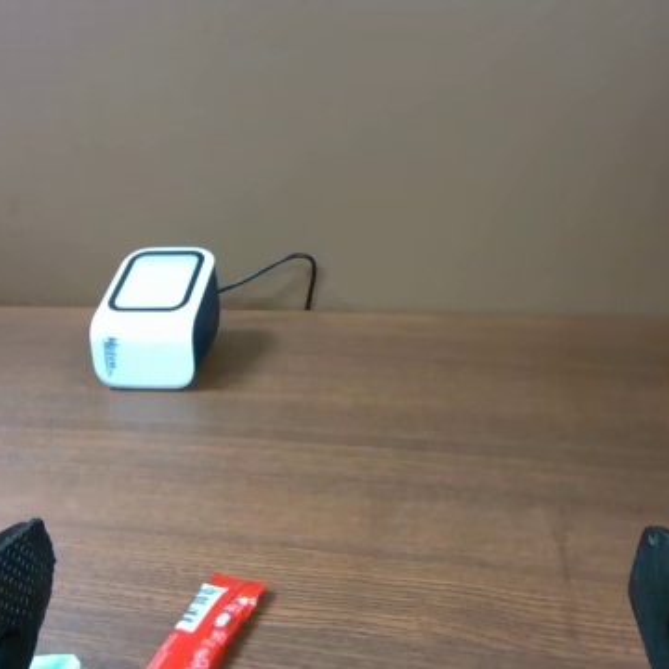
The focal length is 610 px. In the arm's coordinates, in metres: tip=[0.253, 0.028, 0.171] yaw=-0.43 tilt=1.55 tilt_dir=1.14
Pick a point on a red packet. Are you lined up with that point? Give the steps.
Red packet: pixel (222, 606)
Where the gripper would land, going straight down: below the picture
Offset right in the picture ≈ -0.066 m
Offset up in the picture ≈ 0.140 m
Picture right, in the arm's axes = (cos(yaw), sin(yaw)) = (cos(-0.43), sin(-0.43)) = (0.909, -0.417)
Picture up, in the arm's axes = (-sin(yaw), cos(yaw)) = (0.417, 0.909)
Move = offset right × picture right + offset up × picture up = -0.066 × (0.909, -0.417) + 0.140 × (0.417, 0.909) = (-0.002, 0.155) m
Goal = tip + move = (0.253, 0.028) + (-0.002, 0.155) = (0.251, 0.183) m
Length of the move = √((-0.002)² + 0.155²) = 0.155 m
Lined up (within 0.02 m)? 0.155 ≥ 0.02, so no
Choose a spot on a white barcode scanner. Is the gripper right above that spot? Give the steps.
White barcode scanner: pixel (155, 322)
Where the gripper would land, going straight down: below the picture
Offset right in the picture ≈ -0.158 m
Offset up in the picture ≈ 0.376 m
Picture right, in the arm's axes = (cos(yaw), sin(yaw)) = (cos(-0.43), sin(-0.43)) = (0.909, -0.417)
Picture up, in the arm's axes = (-sin(yaw), cos(yaw)) = (0.417, 0.909)
Move = offset right × picture right + offset up × picture up = -0.158 × (0.909, -0.417) + 0.376 × (0.417, 0.909) = (0.013, 0.408) m
Goal = tip + move = (0.253, 0.028) + (0.013, 0.408) = (0.266, 0.436) m
Length of the move = √(0.013² + 0.408²) = 0.408 m
Lined up (within 0.02 m)? 0.408 ≥ 0.02, so no
